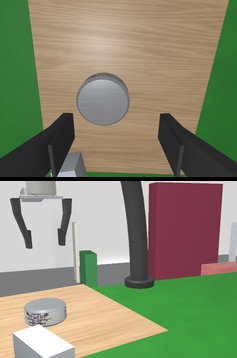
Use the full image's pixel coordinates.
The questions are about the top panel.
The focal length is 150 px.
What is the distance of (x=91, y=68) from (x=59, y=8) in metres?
0.099

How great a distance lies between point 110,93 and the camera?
222 millimetres

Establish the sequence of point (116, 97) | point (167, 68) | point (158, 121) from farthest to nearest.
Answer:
1. point (158, 121)
2. point (167, 68)
3. point (116, 97)

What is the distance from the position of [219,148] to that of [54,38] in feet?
1.237

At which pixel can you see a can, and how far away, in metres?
[103, 99], 0.225 metres

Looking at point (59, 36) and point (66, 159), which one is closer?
point (59, 36)

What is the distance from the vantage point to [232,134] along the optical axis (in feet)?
0.948

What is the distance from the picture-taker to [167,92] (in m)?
0.260

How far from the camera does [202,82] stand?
25.5 centimetres

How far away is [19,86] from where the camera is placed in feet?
0.831

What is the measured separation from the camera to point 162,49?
23.7 centimetres

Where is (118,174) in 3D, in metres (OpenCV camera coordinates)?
(0.000, 0.188, 0.317)

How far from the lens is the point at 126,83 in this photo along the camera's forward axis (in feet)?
0.832

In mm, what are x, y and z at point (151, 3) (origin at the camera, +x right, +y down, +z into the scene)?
(49, -126, 216)

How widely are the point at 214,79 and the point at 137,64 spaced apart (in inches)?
5.39

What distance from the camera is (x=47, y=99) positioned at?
261 mm

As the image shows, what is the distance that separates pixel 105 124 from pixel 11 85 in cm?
17.7

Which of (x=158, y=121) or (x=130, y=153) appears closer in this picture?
(x=158, y=121)
